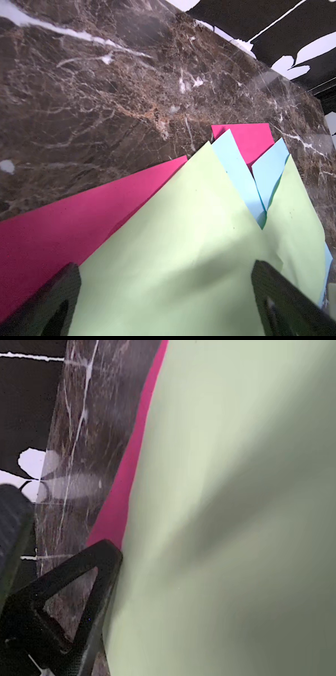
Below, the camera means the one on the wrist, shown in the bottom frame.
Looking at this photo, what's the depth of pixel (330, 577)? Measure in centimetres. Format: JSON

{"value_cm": 8}

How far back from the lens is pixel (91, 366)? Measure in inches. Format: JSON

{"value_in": 11}

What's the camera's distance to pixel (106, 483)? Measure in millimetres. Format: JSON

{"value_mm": 237}

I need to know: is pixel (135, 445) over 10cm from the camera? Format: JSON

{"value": true}

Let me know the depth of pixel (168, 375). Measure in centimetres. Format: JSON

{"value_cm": 16}

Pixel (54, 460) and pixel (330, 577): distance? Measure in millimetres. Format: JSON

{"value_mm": 378}

